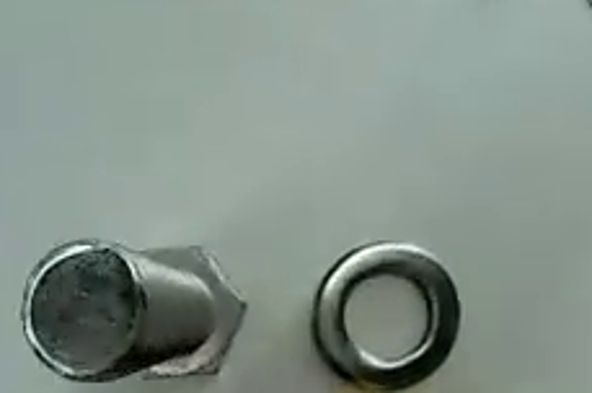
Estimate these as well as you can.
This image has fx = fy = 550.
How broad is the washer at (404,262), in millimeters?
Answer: It's about 35 millimeters across.
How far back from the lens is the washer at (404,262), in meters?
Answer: The camera is 0.129 meters from the washer at (404,262).
